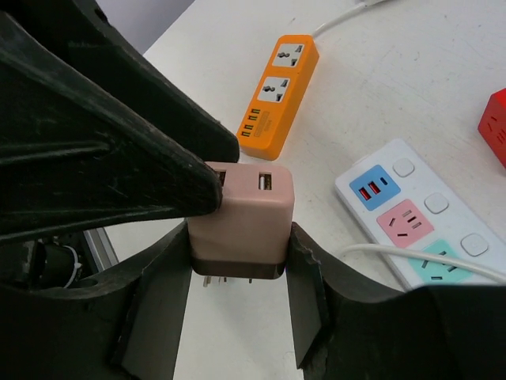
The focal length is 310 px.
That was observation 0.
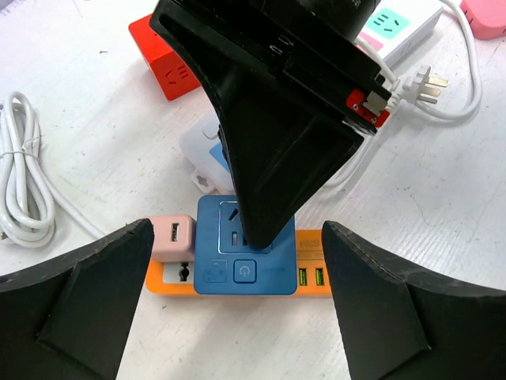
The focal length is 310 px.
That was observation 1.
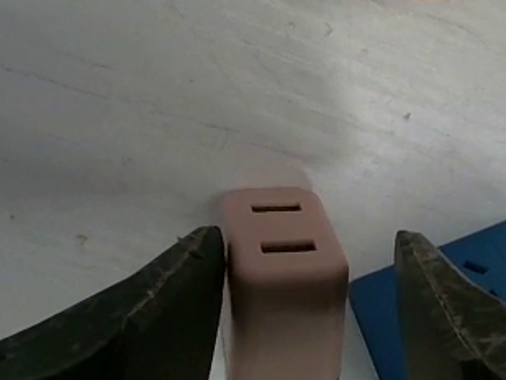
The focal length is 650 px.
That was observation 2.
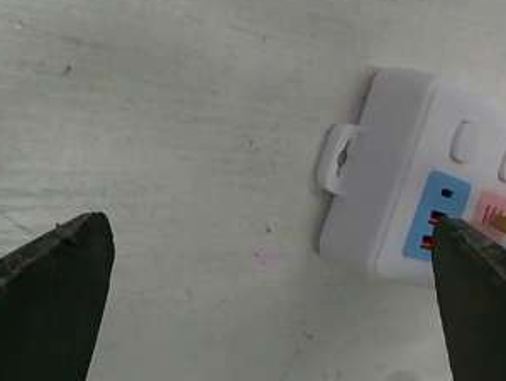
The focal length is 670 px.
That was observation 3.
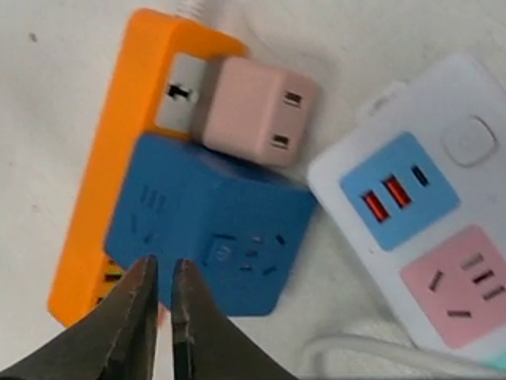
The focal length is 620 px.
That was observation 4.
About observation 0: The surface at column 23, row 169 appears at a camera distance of 9.0 centimetres.
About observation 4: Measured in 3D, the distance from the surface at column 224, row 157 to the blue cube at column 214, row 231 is 4.4 centimetres.
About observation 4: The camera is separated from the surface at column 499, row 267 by 22.4 centimetres.
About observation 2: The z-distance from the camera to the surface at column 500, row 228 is 18.4 centimetres.
